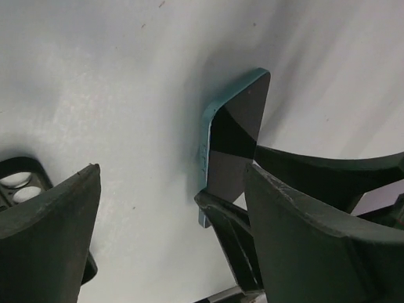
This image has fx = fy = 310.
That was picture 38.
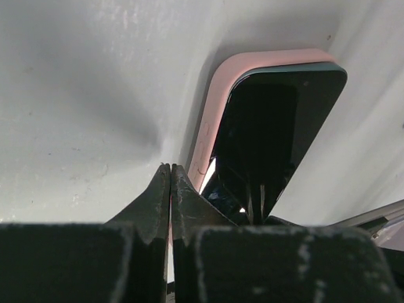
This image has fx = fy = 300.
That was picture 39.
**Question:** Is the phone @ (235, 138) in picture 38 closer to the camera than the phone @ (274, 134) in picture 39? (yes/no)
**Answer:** No

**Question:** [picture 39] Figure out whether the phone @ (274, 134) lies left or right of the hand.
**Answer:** right

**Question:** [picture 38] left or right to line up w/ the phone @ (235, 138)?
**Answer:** right

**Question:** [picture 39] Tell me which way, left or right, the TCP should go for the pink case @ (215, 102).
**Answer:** right

